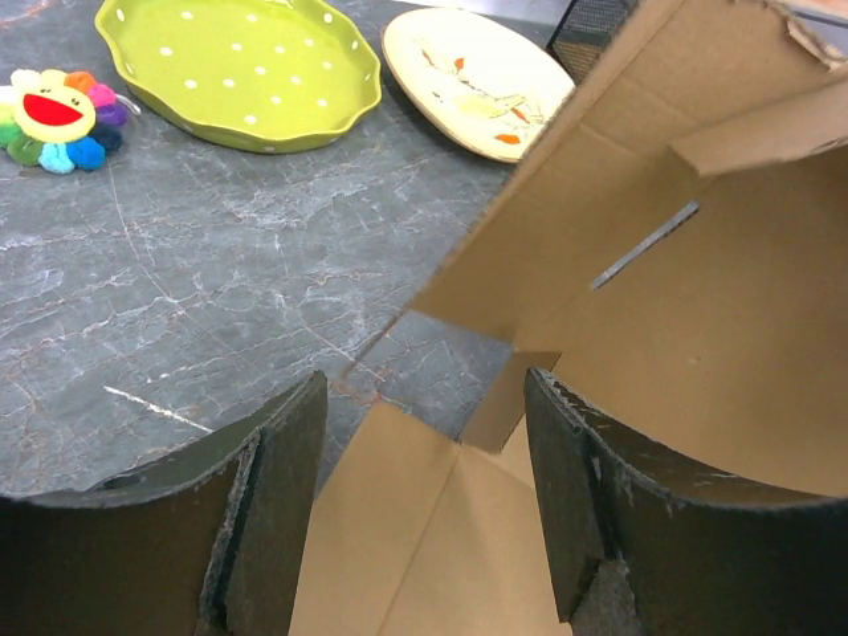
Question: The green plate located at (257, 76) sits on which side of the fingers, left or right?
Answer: Left

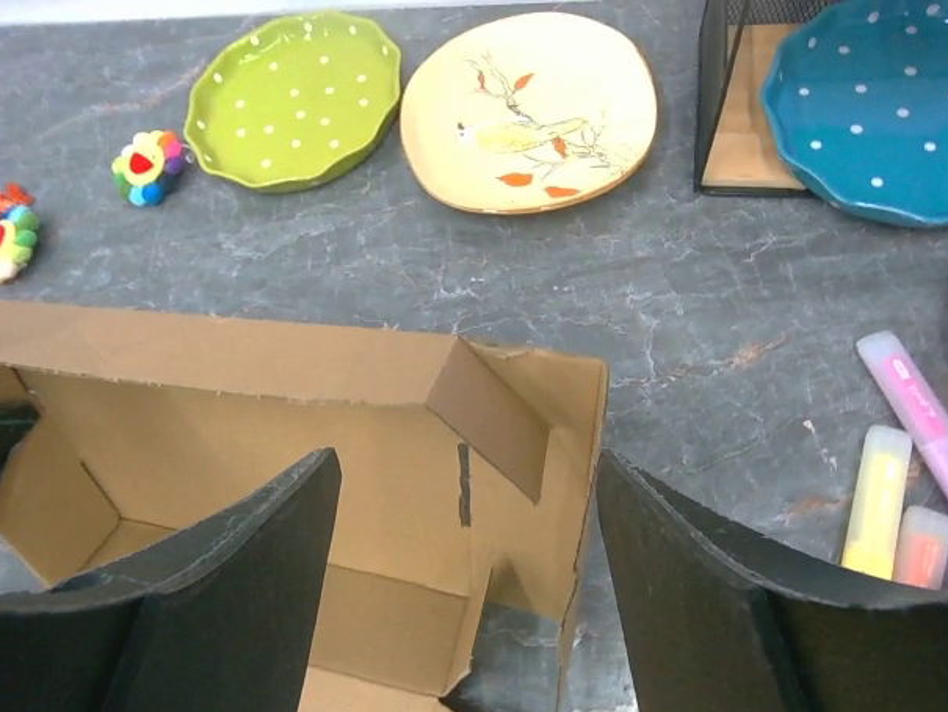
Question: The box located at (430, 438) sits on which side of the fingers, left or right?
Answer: Left

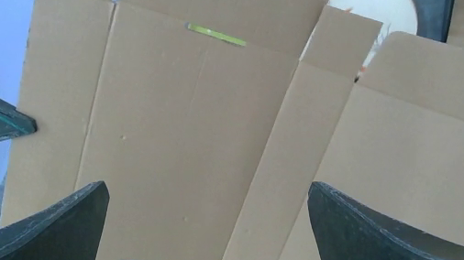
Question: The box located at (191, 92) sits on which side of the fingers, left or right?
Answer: Left

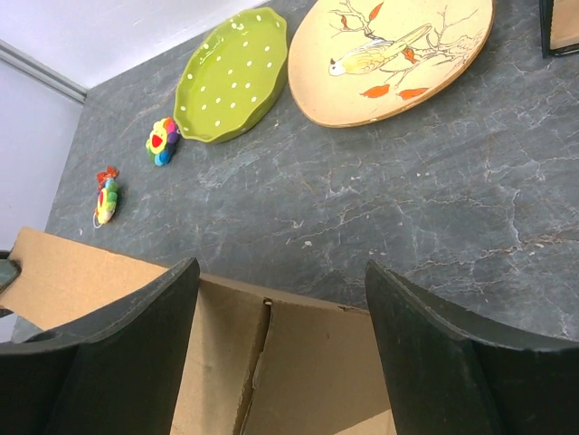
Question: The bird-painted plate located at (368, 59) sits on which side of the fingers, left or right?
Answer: Right

